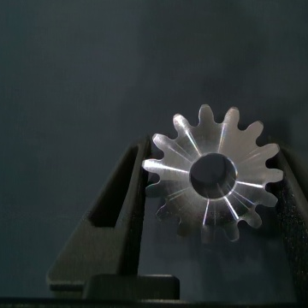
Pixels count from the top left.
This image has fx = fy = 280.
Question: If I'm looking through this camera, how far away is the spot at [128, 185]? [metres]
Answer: 0.096 meters

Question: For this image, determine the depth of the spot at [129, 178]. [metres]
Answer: 0.098 meters

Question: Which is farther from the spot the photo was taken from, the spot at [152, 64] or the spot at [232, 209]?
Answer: The spot at [152, 64]

